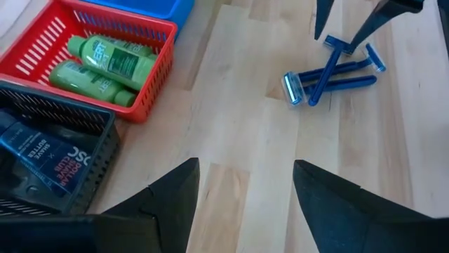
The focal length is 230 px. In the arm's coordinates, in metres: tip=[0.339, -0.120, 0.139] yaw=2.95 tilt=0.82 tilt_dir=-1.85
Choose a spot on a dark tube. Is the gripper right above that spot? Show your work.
Dark tube: at (49, 158)
Where the gripper would land: (225, 206)
Offset right in the image ≈ -0.167 m
Offset up in the image ≈ 0.038 m
Image right, in the arm's axes = (cos(yaw), sin(yaw)) = (cos(2.95), sin(2.95)) = (-0.982, 0.190)
Image up, in the arm's axes = (-sin(yaw), cos(yaw)) = (-0.190, -0.982)
Move = offset right × image right + offset up × image up = -0.167 × (-0.982, 0.190) + 0.038 × (-0.190, -0.982) = (0.157, -0.069) m
Target = tip + move = (0.339, -0.120) + (0.157, -0.069) = (0.496, -0.189) m
Length of the move = √(0.157² + (-0.069)²) = 0.171 m
Lined up (within 0.02 m)? 0.171 ≥ 0.02, so no
